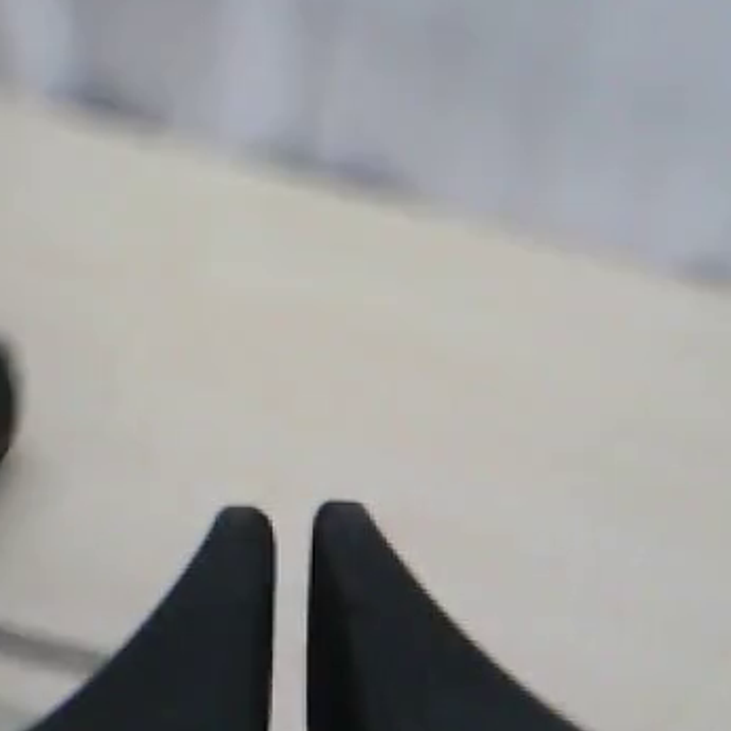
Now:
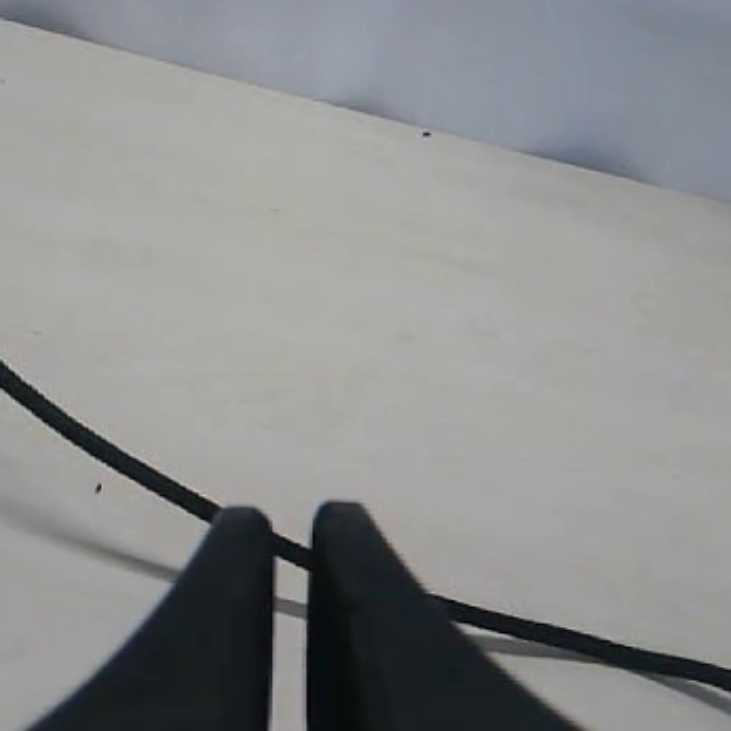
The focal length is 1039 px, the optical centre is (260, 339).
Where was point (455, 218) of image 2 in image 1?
out of view
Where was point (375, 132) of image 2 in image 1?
[708, 315]
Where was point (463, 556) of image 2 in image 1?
out of view
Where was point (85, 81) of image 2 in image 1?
[393, 274]
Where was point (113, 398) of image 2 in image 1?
hidden
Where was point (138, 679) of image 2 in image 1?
on the gripper
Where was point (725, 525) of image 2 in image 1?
out of view
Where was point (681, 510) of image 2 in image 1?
out of view
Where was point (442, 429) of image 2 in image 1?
out of view
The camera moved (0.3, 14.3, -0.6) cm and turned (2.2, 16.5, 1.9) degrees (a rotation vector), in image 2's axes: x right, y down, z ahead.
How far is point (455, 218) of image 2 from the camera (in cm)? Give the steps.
Match in image 1: out of view, so can't triangulate
Depth ≈ 61.9 cm
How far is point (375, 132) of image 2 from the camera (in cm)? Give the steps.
Match in image 1: (708, 315)
Lens distortion: small
Corrected for the turn = (708, 315) rotated by (-2.2, -16.5, -1.9) degrees = (384, 346)
Shift in y = 346 - 132 = 214 px
Pixels from centre = 346 - 339 = 7 px
Depth = (focal length * move down - pixels from centre * move ahead) / shift = (1039 * 14.3 - 7 * (-0.6)) / 214 = (14857.7 - (-4.2)) / 214 = 14861.9 / 214 = 69.4 cm
